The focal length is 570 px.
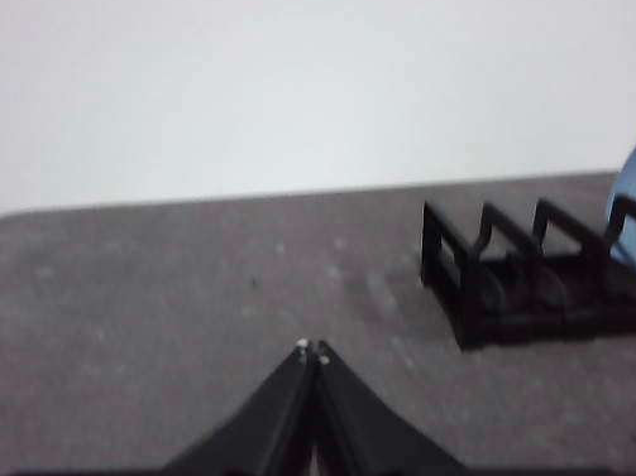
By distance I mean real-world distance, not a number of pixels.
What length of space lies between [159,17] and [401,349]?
51.1 cm

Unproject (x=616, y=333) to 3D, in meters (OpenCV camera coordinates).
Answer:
(0.226, 0.073, 0.440)

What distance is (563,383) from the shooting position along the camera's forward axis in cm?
39.0

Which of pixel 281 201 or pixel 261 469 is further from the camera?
pixel 281 201

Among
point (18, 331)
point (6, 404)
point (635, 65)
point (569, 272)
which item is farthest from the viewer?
point (635, 65)

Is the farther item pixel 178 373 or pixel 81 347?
pixel 81 347

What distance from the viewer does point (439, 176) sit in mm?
820

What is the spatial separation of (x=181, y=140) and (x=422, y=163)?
13.11 inches

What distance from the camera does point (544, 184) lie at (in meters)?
0.79

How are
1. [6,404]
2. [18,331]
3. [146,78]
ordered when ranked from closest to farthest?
[6,404] < [18,331] < [146,78]

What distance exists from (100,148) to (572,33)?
2.069 feet

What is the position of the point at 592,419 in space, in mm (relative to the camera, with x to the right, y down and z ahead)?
(169, 112, 356)

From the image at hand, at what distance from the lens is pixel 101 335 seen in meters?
0.47

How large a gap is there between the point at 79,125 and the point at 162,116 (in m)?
0.11

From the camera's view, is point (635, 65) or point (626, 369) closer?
point (626, 369)

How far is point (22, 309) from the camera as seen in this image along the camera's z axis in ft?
1.69

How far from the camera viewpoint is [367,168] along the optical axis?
31.67 inches

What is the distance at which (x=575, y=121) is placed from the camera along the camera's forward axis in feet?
2.63

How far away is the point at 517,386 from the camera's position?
388 mm

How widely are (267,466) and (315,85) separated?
2.330 ft

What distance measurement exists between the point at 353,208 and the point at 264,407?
2.108 ft

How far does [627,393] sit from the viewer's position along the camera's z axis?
377 mm

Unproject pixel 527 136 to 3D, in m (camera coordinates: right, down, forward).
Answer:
(0.292, -0.141, 0.806)
